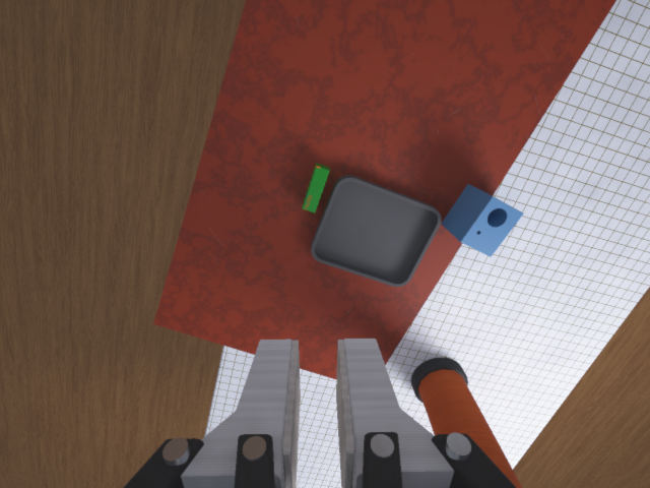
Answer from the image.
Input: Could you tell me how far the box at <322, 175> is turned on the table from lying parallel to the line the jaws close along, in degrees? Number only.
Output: 71
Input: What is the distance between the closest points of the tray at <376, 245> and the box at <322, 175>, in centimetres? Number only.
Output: 1.3
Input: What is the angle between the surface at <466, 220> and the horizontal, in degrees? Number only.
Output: 90
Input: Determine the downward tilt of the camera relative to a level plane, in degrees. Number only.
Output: 67
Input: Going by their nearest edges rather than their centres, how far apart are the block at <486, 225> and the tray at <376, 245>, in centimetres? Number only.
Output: 0.9
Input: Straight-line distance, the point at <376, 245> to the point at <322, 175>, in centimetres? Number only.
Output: 12.8
